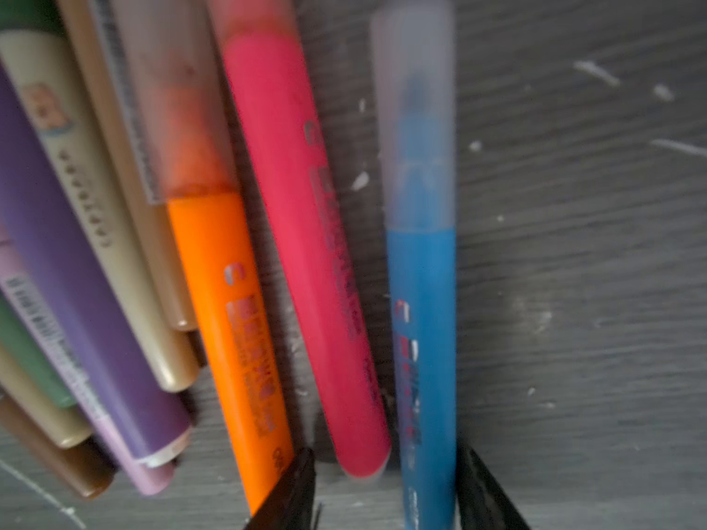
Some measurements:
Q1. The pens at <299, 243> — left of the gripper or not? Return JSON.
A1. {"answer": true}

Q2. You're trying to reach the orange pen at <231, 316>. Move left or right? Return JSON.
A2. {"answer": "left"}

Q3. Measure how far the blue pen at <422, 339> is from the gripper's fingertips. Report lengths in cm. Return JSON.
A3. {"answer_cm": 4.9}

